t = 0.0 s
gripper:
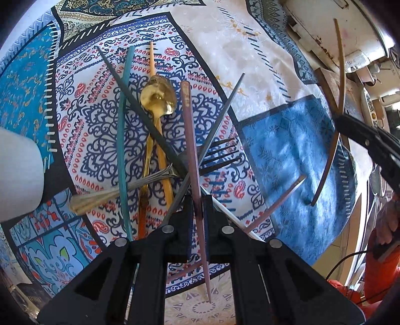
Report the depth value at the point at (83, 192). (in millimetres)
About 110mm from the camera.
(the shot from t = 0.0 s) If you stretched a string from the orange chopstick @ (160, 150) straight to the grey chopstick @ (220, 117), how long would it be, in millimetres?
I get 63mm.
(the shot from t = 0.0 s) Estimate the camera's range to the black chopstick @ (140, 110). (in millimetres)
It's roughly 123mm from the lens.
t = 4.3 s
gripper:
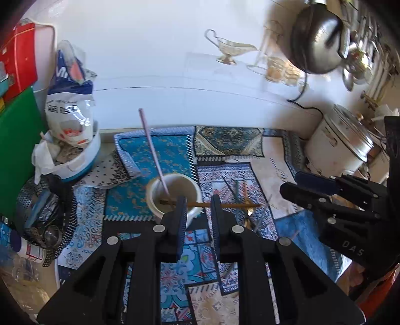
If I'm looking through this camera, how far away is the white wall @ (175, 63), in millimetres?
Looks like 299mm.
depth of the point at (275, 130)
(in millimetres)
Somewhere near 512mm.
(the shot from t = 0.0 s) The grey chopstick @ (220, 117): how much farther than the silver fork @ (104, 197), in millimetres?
That's about 30mm.
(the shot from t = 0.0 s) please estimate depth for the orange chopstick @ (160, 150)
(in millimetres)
I'd estimate 128mm.
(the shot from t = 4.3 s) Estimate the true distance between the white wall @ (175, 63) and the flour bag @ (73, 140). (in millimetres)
It comes to 290mm.
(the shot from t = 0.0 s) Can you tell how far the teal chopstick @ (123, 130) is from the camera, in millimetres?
Roughly 118mm.
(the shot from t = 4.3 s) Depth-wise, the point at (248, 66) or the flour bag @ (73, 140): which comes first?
The flour bag @ (73, 140) is nearer.
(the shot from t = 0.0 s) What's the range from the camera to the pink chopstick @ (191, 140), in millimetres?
98mm from the camera.
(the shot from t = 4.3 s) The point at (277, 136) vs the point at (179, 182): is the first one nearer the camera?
no
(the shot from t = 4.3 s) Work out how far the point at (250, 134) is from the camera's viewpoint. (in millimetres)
I'd estimate 490mm.
